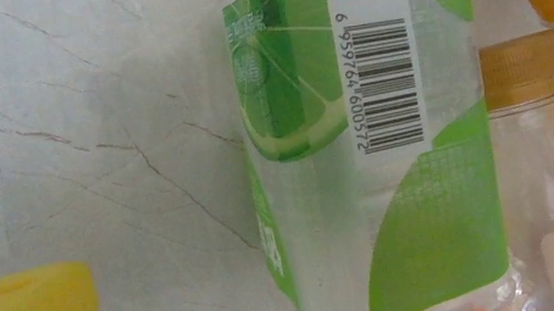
Q1. how far in front of the tool tip is the green label at (363, 165), along the approach
(Unit: millimeters) Leave out the unit.
A1. 12

Q2. How do I reposition the tool tip sideways and up or down so it's aimed at the green label at (363, 165), in millimeters? Leave out the unit. Use signs: + is right and down.
A2. 6, -20

